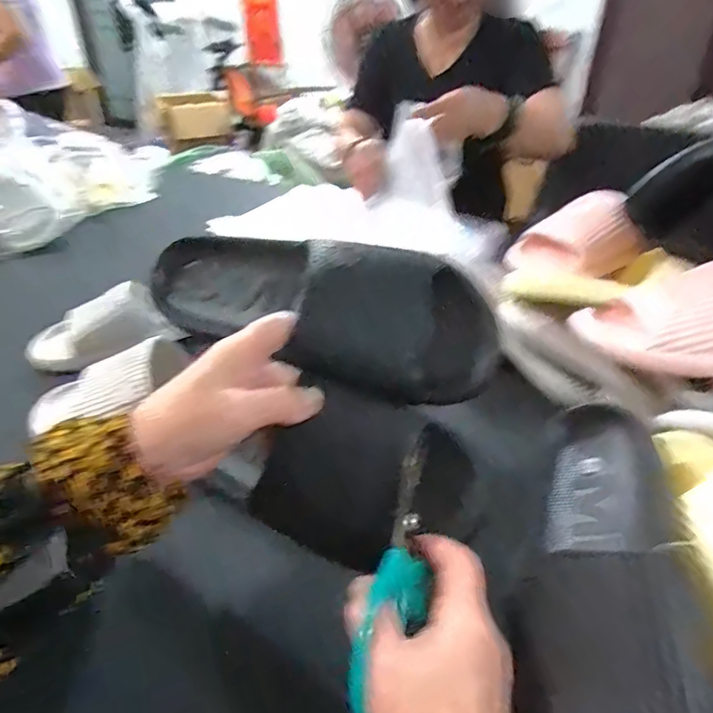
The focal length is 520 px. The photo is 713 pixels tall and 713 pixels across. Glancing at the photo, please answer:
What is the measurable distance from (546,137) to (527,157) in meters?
0.057

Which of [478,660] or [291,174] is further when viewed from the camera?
[291,174]

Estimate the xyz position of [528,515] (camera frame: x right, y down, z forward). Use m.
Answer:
(0.120, 0.111, 0.362)

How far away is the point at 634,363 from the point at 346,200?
0.714m

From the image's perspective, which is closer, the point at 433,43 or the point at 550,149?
the point at 433,43

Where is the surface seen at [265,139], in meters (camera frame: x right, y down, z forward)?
(-0.459, -1.101, 2.633)

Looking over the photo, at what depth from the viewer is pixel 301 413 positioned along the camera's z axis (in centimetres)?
31.9

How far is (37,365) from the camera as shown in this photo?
612mm

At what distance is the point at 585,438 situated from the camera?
0.394 meters

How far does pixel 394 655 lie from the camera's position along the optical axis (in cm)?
25.0

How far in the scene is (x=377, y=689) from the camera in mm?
243

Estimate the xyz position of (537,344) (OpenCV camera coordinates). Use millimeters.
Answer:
(186, -13, 534)

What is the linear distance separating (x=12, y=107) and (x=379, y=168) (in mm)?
788

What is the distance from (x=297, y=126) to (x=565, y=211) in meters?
2.268

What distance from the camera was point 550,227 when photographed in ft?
2.070

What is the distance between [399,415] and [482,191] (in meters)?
1.099

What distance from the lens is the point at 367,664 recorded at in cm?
24.9

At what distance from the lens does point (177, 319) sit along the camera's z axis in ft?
1.353

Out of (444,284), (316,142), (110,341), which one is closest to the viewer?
(444,284)

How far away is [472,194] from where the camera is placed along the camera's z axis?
1310mm

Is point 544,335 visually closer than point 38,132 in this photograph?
Yes

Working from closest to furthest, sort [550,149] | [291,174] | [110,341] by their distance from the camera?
[110,341], [550,149], [291,174]

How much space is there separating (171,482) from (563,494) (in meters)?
0.263
